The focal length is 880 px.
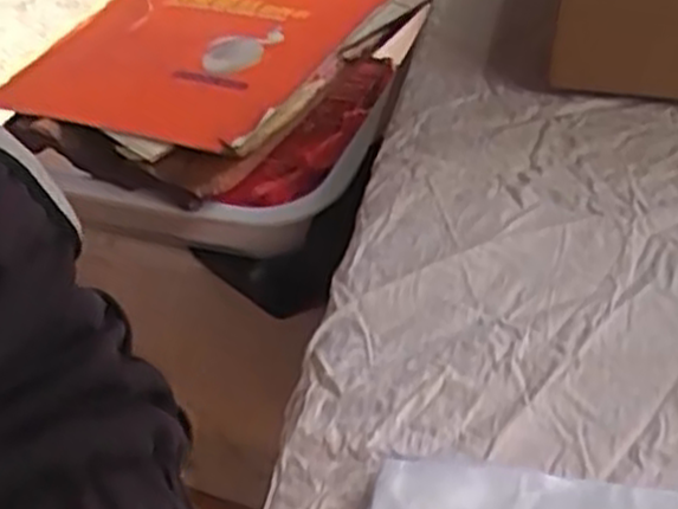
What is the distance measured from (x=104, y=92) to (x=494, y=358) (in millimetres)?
432

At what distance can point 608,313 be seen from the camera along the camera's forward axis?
437mm

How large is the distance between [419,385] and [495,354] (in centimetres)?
4.1

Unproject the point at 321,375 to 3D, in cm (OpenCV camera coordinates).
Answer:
(-0.8, 6.1, 43.6)

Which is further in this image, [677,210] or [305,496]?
[677,210]

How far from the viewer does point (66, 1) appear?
6.580 feet

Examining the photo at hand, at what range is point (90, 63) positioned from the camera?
0.718m

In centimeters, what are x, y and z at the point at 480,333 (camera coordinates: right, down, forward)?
(7.2, 4.0, 43.7)

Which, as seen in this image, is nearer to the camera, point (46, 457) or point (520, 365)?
point (46, 457)

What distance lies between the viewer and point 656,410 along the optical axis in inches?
15.51

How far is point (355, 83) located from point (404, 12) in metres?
0.127

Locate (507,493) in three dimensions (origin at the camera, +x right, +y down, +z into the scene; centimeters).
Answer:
(6.8, 9.7, 34.7)

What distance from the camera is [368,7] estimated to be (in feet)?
2.481

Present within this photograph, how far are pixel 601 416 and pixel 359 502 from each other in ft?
0.392

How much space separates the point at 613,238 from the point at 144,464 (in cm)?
29.7

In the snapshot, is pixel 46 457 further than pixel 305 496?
No

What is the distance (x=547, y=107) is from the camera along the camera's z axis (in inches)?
22.83

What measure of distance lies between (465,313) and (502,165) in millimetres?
126

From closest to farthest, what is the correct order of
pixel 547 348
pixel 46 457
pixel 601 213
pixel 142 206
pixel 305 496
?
1. pixel 46 457
2. pixel 305 496
3. pixel 547 348
4. pixel 601 213
5. pixel 142 206

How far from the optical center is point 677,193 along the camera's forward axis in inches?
19.95

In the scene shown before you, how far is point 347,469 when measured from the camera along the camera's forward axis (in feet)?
1.270

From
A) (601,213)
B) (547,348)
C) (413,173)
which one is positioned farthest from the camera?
(413,173)

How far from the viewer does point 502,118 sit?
22.64 inches
